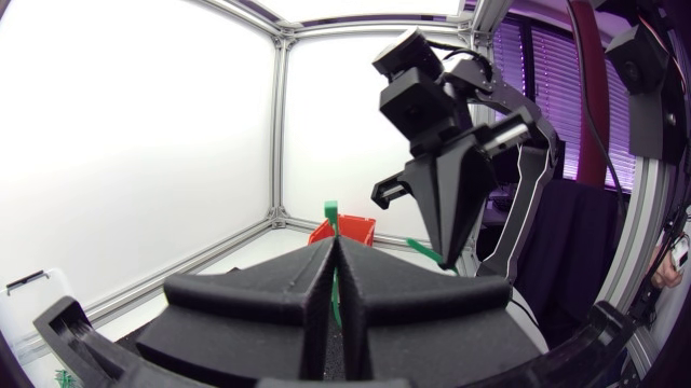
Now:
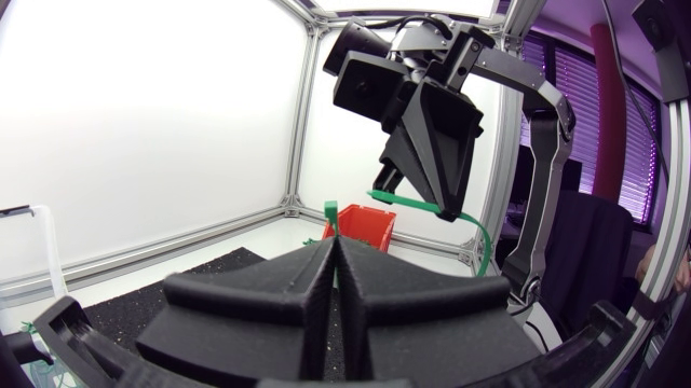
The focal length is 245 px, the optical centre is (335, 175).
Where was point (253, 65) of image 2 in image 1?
[223, 89]
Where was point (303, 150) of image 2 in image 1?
[283, 162]
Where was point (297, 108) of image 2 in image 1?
[273, 122]
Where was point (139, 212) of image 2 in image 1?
[138, 249]
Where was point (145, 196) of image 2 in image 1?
[140, 234]
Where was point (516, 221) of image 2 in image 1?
[503, 206]
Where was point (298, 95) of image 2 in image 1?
[272, 109]
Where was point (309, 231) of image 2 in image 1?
[297, 240]
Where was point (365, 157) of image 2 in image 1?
[343, 165]
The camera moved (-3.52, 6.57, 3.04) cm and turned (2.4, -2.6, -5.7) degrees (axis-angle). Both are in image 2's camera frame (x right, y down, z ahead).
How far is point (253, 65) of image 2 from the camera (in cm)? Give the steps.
Match in image 1: (223, 89)
Lens distortion: too large to triangulate
Estimated depth ~ 65.0 cm
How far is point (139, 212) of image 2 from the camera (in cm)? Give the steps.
Match in image 1: (138, 249)
Lens distortion: too large to triangulate
Estimated depth ~ 41.2 cm
